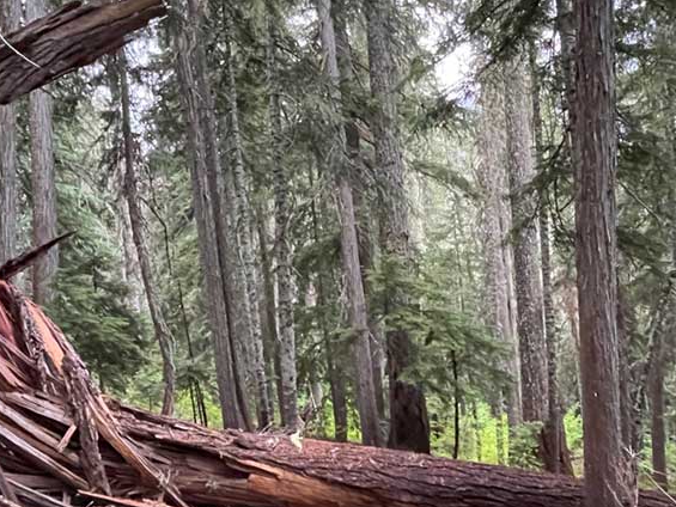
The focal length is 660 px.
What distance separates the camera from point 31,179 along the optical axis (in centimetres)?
1052

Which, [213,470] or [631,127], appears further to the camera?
[631,127]

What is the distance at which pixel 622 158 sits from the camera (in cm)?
760

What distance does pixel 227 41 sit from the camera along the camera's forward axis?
859 centimetres

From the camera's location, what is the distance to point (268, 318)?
1326 cm

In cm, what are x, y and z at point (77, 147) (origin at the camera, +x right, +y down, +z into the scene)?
(-643, -262, 1553)

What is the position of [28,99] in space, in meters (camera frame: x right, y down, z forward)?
(-5.06, -2.51, 10.17)

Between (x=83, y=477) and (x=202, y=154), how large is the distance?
430cm

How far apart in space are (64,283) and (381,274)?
5.61m

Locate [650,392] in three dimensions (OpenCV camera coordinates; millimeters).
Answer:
(6587, 2882, 15084)

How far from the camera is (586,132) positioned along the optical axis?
444 centimetres

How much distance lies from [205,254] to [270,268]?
423 cm

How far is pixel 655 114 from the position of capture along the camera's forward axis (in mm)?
9374

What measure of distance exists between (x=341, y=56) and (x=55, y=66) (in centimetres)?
656

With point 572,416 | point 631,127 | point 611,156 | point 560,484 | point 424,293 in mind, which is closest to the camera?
point 611,156

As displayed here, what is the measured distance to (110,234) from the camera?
62.7 feet

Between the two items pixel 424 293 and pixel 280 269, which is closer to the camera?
pixel 424 293

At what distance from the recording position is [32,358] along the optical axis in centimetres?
499

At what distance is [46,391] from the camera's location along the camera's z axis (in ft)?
15.9

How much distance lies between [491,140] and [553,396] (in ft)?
25.0

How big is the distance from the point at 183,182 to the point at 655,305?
10.1 meters

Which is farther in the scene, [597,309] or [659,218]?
[659,218]

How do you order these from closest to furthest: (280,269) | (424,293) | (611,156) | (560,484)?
1. (611,156)
2. (560,484)
3. (424,293)
4. (280,269)
